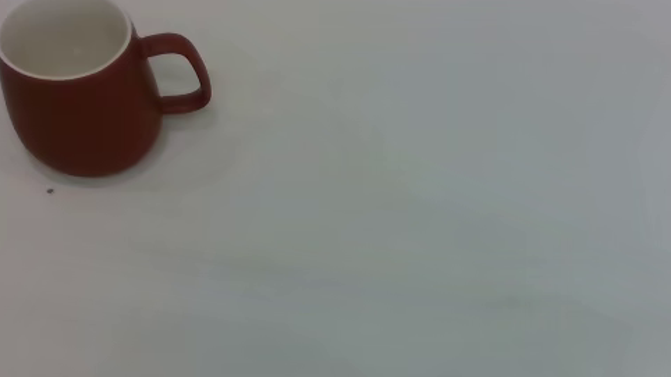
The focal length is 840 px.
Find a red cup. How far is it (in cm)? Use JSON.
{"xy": [81, 92], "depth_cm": 49.9}
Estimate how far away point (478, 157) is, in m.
0.603
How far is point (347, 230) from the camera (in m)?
0.563
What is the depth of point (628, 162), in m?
0.611
